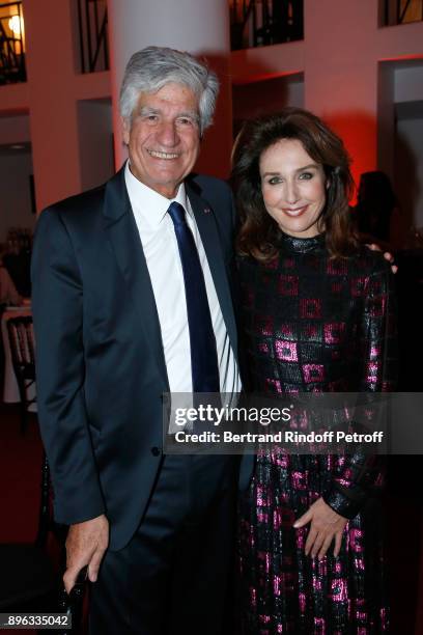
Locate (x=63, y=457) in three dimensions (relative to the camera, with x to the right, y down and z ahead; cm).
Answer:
(-37, 35, 161)

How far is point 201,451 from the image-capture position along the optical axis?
1.74 m

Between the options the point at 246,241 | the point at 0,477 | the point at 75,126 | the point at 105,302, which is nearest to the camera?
the point at 105,302

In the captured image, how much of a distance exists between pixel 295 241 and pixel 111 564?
1.03 meters

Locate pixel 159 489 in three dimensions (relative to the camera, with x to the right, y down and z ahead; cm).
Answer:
(-14, 46, 172)

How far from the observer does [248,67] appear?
670 cm

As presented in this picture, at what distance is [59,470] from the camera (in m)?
1.62

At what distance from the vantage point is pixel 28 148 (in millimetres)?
10961

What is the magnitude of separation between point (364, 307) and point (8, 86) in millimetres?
7505

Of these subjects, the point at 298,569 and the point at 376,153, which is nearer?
the point at 298,569

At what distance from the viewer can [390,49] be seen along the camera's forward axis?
5.76m

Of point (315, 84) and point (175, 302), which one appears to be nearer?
point (175, 302)

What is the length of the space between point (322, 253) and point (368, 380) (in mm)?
366

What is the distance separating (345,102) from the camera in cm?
602

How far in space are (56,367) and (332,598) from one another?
0.97m

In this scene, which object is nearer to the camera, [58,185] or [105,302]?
[105,302]

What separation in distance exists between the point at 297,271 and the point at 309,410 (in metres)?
0.38

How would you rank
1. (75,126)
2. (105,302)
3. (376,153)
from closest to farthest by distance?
1. (105,302)
2. (376,153)
3. (75,126)

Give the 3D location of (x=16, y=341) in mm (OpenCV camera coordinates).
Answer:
(-1596, 199, 5234)

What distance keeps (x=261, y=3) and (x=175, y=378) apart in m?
7.55

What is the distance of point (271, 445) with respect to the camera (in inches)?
70.8

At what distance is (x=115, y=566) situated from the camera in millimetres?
1749

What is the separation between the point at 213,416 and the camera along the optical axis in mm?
1756
